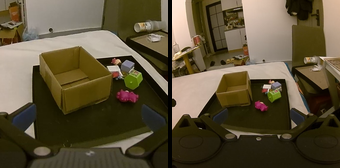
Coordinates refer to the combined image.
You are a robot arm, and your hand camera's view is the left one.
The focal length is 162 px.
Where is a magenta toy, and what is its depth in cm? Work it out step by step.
Position in the image: (127, 96)
Endpoints: (116, 95), (138, 99)
Span in the image = √((138 - 116)² + (99 - 95)²) = 22 px
Physical span ≈ 7.3 cm
Depth = focal length × physical span / span in the image = 162 × 7.3 / 22 = 53.8 cm
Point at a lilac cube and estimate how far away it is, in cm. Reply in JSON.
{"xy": [128, 65], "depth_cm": 62.0}
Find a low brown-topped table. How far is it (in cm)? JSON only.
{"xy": [162, 45], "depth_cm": 93.4}
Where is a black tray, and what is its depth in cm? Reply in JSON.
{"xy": [103, 116], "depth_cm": 46.4}
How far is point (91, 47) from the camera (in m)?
0.801
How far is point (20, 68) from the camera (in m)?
0.627
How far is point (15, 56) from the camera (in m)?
0.693
